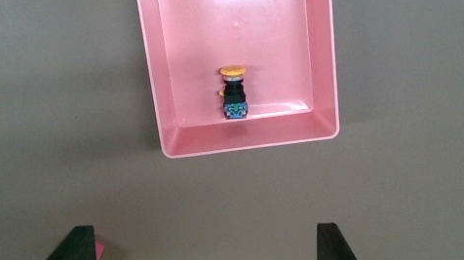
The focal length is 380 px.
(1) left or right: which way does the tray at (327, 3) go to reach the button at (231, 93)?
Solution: left
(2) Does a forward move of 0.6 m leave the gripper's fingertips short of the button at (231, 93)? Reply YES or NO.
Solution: NO
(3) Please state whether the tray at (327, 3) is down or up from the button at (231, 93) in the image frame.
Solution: up
